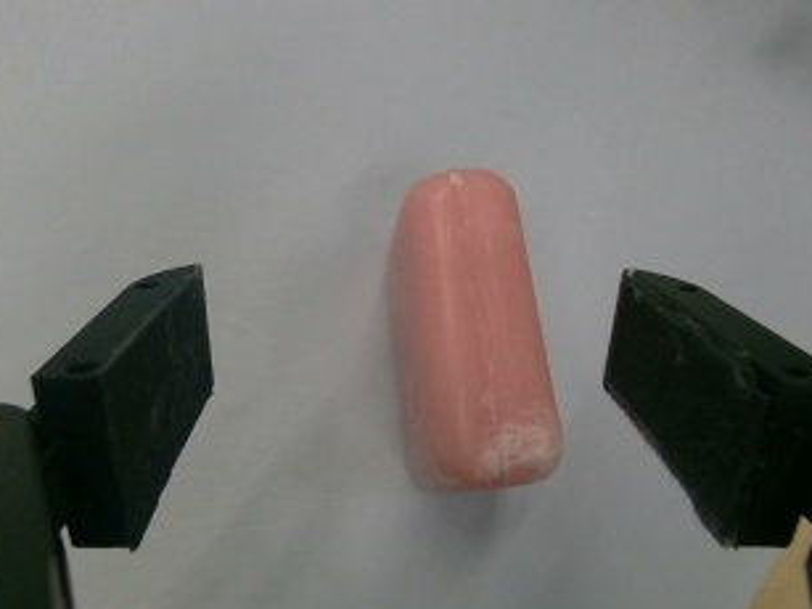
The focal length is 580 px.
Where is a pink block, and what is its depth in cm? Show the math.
Pixel: (472, 361)
Edges: (447, 174), (490, 486)
Apparent size = √((490 - 447)² + (486 - 174)²) = 315 px
Real size ≈ 7.4 cm
Depth = focal length × real size / apparent size = 580 × 7.4 / 315 = 13.6 cm
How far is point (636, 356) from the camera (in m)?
0.098
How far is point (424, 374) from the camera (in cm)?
13.6
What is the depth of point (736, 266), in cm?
20.1
